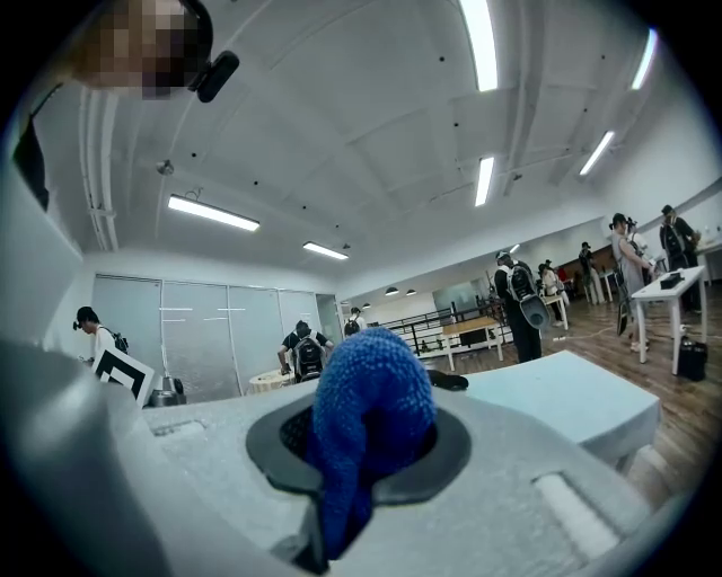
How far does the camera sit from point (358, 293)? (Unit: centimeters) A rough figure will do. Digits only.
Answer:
496
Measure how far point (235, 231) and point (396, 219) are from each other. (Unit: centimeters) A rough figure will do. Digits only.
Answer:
367
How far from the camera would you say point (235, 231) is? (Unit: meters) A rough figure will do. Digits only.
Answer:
2.84
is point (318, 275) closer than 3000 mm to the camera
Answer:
no
